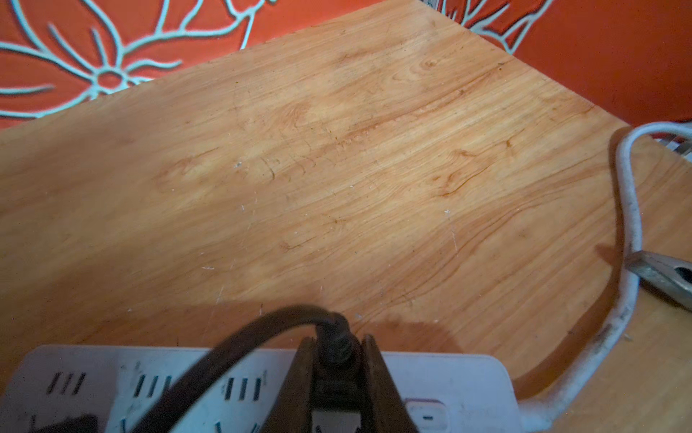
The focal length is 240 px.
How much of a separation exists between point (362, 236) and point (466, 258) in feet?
0.231

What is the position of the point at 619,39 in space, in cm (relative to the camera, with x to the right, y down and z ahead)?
(27.5, -15.6, 23.7)

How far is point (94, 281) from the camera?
16.7 centimetres

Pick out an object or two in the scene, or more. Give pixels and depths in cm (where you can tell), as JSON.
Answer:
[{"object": "power strip", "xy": [448, 378]}, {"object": "plug", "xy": [335, 350], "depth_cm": 7.7}]

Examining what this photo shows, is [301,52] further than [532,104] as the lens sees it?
Yes

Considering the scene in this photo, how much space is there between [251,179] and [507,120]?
236mm

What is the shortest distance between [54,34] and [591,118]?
0.540 metres

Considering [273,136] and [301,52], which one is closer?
[273,136]

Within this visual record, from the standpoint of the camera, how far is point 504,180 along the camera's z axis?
0.622ft

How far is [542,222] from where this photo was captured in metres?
0.170

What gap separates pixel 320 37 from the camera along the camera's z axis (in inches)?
12.62

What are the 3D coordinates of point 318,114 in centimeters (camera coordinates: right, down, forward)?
(-2.0, -9.0, 24.2)

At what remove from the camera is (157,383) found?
0.339ft

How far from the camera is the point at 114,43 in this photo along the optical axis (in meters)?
0.280

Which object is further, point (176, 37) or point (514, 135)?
point (176, 37)

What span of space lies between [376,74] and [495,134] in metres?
0.136

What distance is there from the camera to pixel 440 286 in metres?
0.153

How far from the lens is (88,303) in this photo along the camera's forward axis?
0.160m
